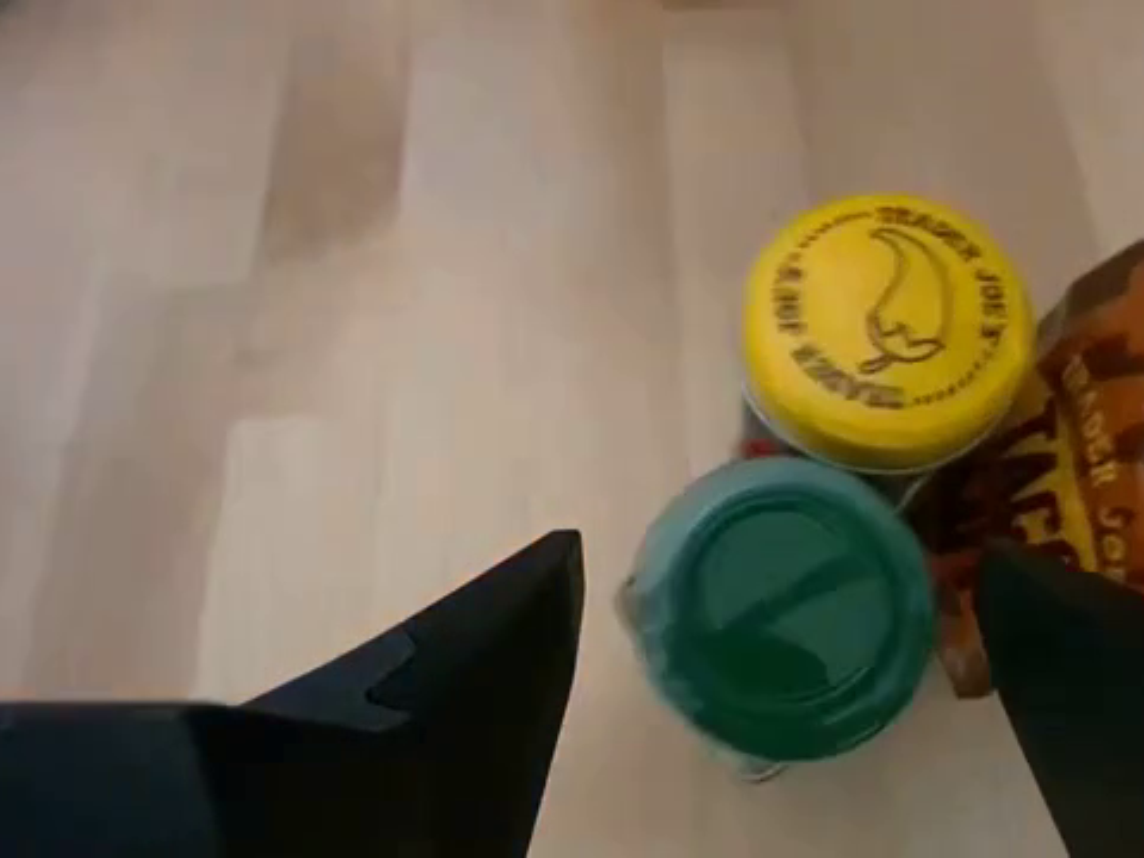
I'd like to know the width of the green-lidded jar at pixel (780, 618). Use a full sentence.

Side to side, the width of the green-lidded jar at pixel (780, 618) is about 44 millimeters.

I want to know how far the green-lidded jar at pixel (780, 618) is from the camera. Use a full sentence.

In this image, the depth of the green-lidded jar at pixel (780, 618) is roughly 109 millimeters.

What's the camera depth reading for the reddish-brown spice packet at pixel (1114, 454)? Use a full sentence.

The range from the camera to the reddish-brown spice packet at pixel (1114, 454) is 125 millimeters.

How far off is the green-lidded jar at pixel (780, 618) from the yellow-lidded jar at pixel (887, 327)? Use a full sentence.

A straight line from the yellow-lidded jar at pixel (887, 327) to the green-lidded jar at pixel (780, 618) would be 49 millimeters long.

How far away does the yellow-lidded jar at pixel (887, 327) sit from the point where this was shot? Use a full sentence.

The camera is separated from the yellow-lidded jar at pixel (887, 327) by 124 millimeters.

